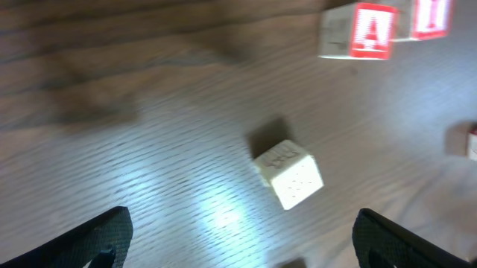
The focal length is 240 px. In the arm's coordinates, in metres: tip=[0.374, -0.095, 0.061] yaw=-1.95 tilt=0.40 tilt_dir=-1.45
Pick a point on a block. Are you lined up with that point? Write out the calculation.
Block: pixel (287, 167)
Going straight down, the gripper lands at: (200, 157)
Offset right in the picture ≈ 0.048 m
Offset up in the picture ≈ -0.001 m
Picture right, in the arm's axes = (cos(yaw), sin(yaw)) = (cos(-1.95), sin(-1.95)) = (-0.370, -0.929)
Picture up, in the arm's axes = (-sin(yaw), cos(yaw)) = (0.929, -0.370)
Move = offset right · picture right + offset up · picture up = 0.048 · (-0.370, -0.929) + (-0.001) · (0.929, -0.370) = (-0.019, -0.044) m
Goal = tip + move = (0.374, -0.095) + (-0.019, -0.044) = (0.355, -0.139) m
Length of the move = √((-0.019)² + (-0.044)²) = 0.048 m
Lined up (within 0.02 m)? 0.048 ≥ 0.02, so no
